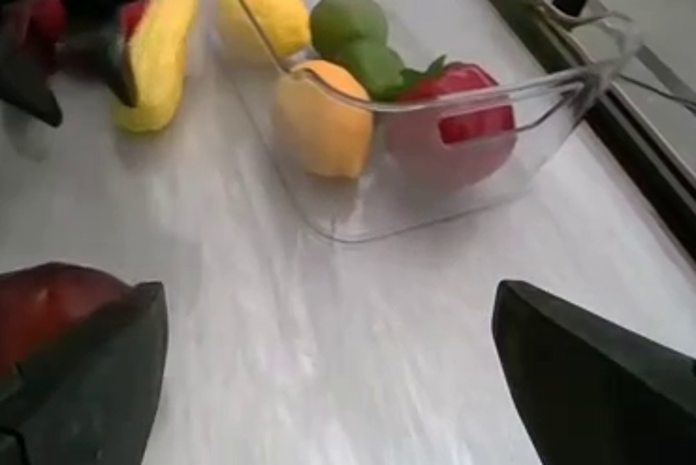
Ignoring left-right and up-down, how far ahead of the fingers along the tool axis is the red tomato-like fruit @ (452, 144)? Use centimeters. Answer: 18.6 centimeters
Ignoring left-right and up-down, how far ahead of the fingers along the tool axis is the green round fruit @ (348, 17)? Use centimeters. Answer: 33.5 centimeters
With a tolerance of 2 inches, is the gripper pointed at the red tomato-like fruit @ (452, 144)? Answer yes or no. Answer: no
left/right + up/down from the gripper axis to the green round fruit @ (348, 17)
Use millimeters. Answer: 41 millimeters right, 31 millimeters up
